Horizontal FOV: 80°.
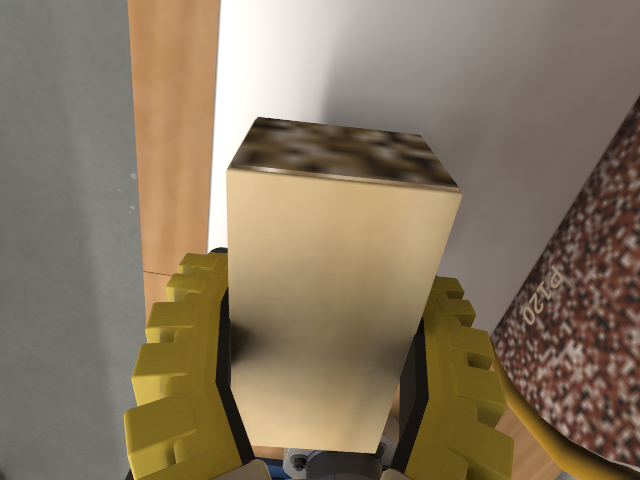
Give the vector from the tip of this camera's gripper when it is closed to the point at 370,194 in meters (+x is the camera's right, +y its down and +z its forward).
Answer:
(0.011, -0.031, -0.040)

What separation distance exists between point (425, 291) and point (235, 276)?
47mm

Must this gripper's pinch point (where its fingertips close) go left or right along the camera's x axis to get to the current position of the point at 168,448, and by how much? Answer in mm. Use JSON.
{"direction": "left", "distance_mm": 28}

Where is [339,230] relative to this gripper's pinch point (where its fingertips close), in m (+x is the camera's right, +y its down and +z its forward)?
(0.004, -0.024, -0.035)

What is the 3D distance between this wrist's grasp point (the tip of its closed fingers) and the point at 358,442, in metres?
0.049

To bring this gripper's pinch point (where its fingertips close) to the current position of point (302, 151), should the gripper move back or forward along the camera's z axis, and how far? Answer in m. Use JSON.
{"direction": "back", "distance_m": 0.031}

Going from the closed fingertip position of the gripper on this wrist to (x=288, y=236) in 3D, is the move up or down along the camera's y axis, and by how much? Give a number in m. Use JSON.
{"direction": "up", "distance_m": 0.023}

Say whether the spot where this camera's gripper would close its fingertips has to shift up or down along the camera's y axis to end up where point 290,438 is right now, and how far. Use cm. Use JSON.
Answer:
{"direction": "down", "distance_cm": 4.5}

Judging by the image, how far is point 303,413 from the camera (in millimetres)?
121

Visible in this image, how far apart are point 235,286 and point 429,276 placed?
4.7cm

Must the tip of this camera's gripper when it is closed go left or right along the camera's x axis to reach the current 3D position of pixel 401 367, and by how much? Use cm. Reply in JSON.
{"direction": "right", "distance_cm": 2.3}

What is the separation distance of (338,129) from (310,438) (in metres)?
0.100

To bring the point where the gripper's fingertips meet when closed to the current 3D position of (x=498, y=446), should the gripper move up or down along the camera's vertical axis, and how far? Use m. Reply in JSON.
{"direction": "down", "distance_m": 0.019}

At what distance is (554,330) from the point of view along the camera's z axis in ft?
0.596

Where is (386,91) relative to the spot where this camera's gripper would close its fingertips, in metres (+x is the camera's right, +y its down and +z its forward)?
(0.026, -0.080, 0.031)

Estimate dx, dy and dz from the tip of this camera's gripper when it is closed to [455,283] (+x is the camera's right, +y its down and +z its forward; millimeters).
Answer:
(43, -8, 0)

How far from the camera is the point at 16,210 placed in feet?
4.389

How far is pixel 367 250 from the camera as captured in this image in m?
0.088

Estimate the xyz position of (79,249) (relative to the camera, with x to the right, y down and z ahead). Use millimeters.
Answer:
(-894, 35, 1424)

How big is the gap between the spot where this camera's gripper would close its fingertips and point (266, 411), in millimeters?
36
